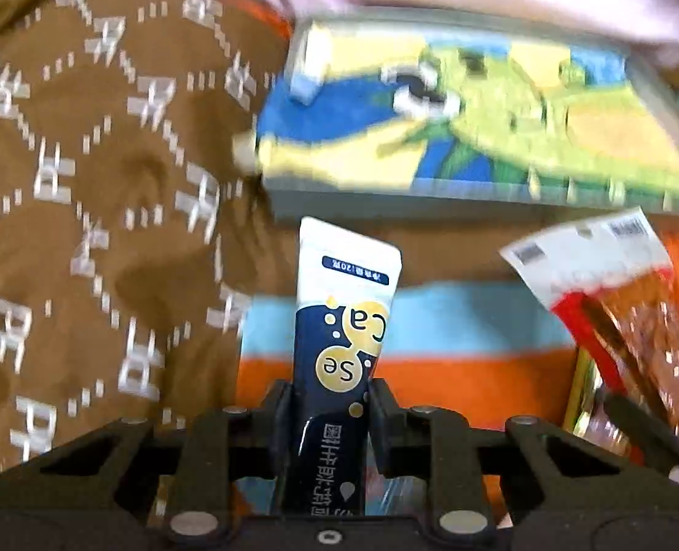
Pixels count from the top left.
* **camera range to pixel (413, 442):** 0.101m
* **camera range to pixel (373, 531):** 0.062m
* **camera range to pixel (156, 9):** 0.258m
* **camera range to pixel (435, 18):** 0.391m
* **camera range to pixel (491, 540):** 0.057m
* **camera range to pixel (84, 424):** 0.189m
